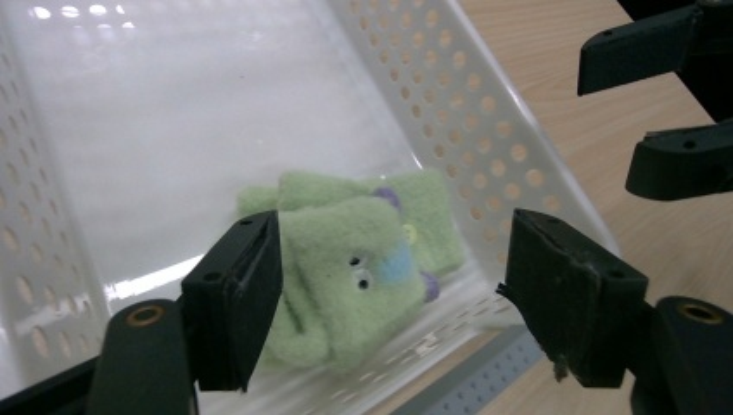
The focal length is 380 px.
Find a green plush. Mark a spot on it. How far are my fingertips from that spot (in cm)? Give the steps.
Where the fingertips would meet: pixel (398, 232), depth ≈ 11.4 cm
Green plush: pixel (351, 298), depth ≈ 15.2 cm
Forward = object depth - fingertip depth = 15.2 - 11.4 = 3.8 cm
Right of the fingertips ≈ -1.6 cm
Down from the fingertips ≈ 2.9 cm
Total distance = √(forward² + right² + down²) = √(3.8² + (-1.6)² + 2.9²) = 5.0 cm
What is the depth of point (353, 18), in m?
0.266
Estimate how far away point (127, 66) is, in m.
0.206
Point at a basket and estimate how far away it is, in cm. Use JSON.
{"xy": [177, 99], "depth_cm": 20.9}
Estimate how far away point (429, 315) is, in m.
0.212
